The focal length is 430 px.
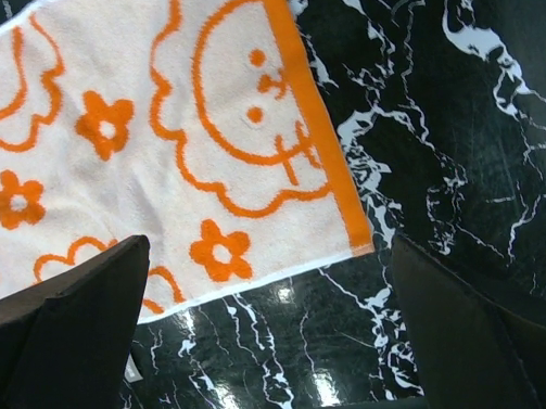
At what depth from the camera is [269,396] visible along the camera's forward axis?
0.353m

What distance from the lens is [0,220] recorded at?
0.351 metres

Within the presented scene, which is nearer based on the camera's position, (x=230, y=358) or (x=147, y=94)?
(x=147, y=94)

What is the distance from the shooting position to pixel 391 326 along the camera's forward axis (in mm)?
304

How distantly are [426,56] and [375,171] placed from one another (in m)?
0.074

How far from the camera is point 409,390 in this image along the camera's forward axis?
31.9cm

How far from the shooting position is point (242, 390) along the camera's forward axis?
1.173 ft

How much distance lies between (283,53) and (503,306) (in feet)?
0.670

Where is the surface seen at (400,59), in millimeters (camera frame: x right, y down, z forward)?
(73, -84, 241)

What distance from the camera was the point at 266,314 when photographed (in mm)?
325

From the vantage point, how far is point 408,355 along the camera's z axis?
309mm

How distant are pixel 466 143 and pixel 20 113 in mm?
309

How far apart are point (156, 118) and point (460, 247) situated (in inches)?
8.53

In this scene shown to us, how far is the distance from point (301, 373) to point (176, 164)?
0.189m

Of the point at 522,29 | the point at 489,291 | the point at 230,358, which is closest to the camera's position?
the point at 489,291

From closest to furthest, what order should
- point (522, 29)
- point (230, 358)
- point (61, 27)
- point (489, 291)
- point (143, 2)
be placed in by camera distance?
1. point (489, 291)
2. point (522, 29)
3. point (143, 2)
4. point (61, 27)
5. point (230, 358)

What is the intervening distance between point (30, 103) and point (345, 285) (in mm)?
263

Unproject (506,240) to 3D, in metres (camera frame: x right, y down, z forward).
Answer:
(0.145, 0.022, 0.263)

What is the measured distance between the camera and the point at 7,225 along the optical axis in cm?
35.1

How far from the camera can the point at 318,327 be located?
0.318 meters

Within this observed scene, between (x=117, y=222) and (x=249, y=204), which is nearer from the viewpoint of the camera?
(x=249, y=204)

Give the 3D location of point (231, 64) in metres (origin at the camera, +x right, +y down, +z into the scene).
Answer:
(-0.026, -0.087, 0.261)

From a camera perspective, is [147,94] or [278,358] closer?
[147,94]
